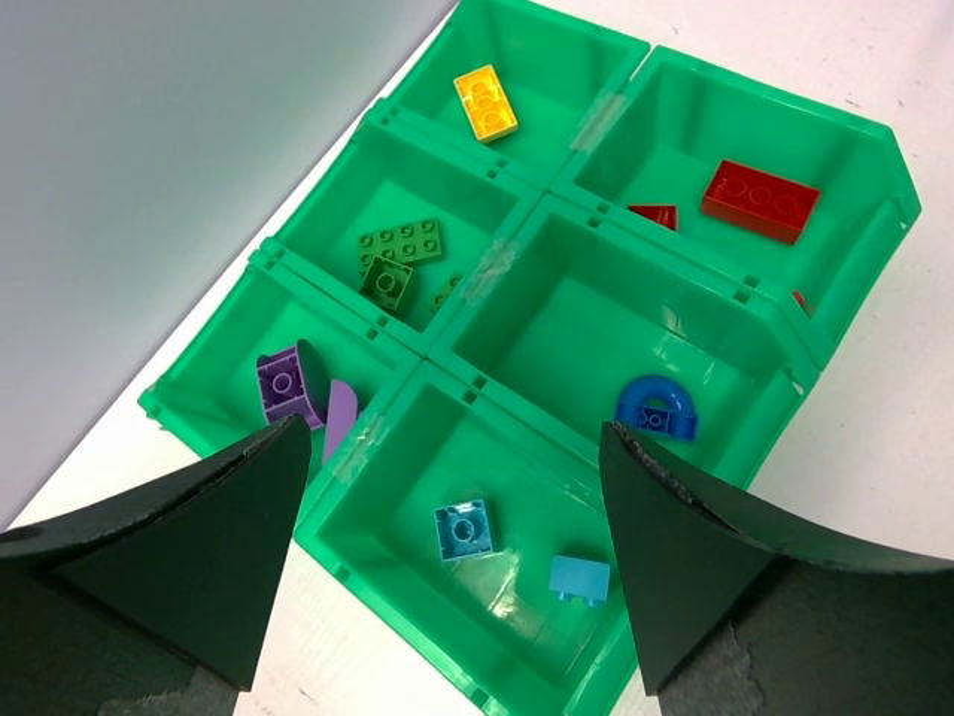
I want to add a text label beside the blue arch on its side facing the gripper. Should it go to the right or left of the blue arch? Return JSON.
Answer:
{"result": "left"}
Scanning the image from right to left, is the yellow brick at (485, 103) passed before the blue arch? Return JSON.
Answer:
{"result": "no"}
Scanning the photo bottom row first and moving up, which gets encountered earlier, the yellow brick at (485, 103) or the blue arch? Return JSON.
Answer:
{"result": "the blue arch"}
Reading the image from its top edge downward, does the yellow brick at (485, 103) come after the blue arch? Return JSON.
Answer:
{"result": "no"}
